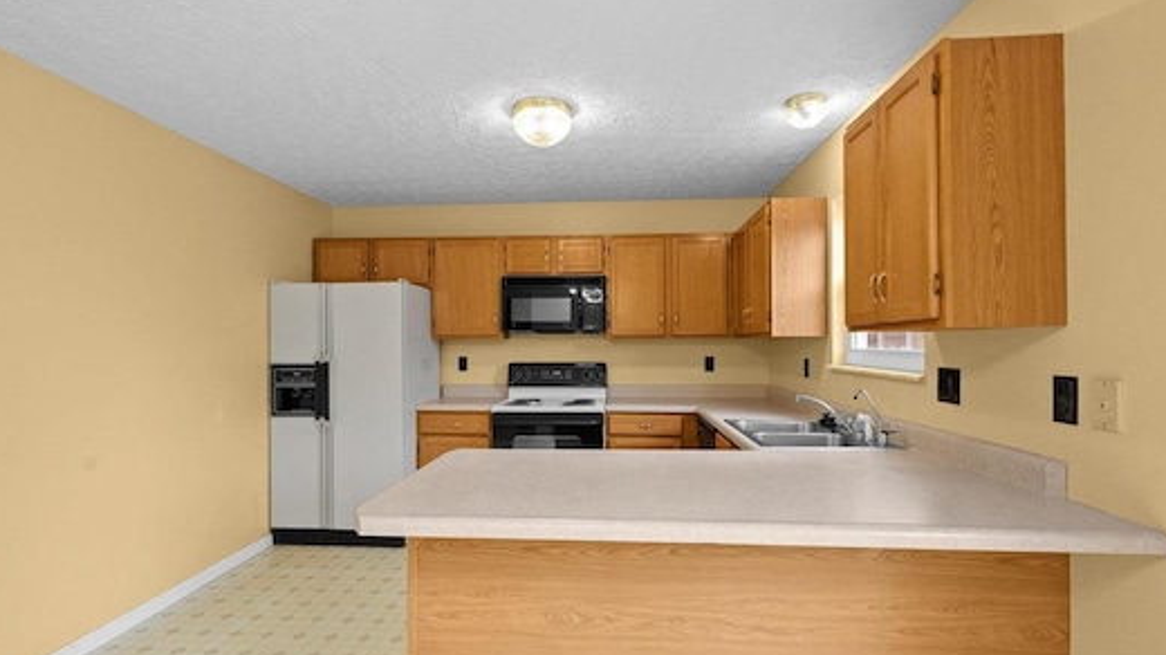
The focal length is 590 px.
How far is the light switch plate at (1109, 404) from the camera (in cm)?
132.2
